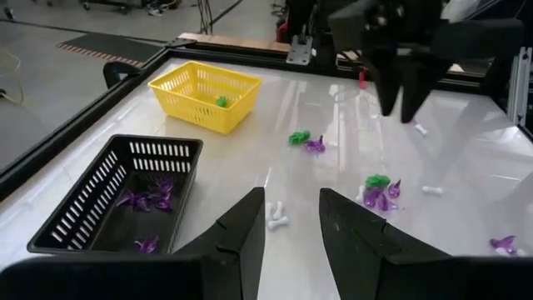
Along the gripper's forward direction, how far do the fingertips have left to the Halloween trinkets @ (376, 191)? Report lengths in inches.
8.3 in from the fingertips.

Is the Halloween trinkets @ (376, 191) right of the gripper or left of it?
I'm going with right.

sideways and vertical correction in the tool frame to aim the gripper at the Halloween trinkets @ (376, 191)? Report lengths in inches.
The gripper should go 5.0 in right and 4.3 in down.

